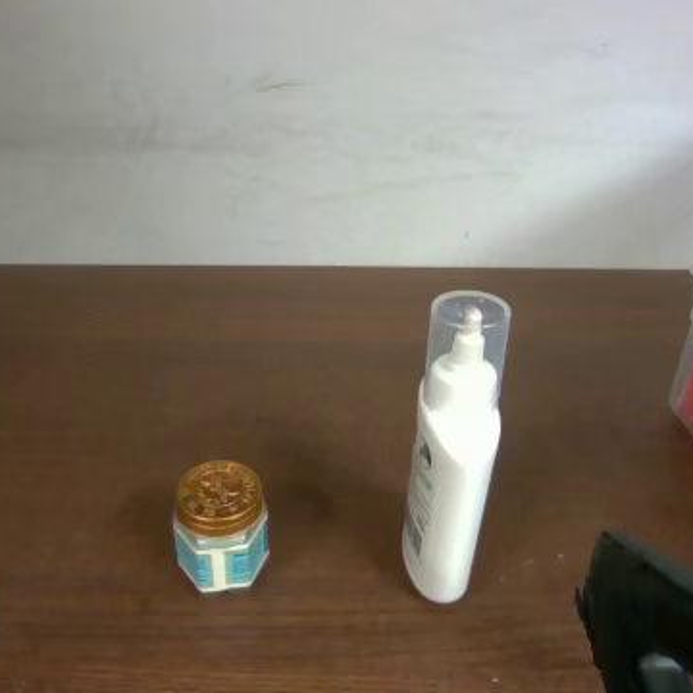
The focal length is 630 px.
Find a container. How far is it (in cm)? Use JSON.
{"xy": [220, 520], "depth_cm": 26.8}
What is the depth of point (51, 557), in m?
0.315
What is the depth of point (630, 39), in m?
0.516
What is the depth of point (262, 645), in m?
0.272
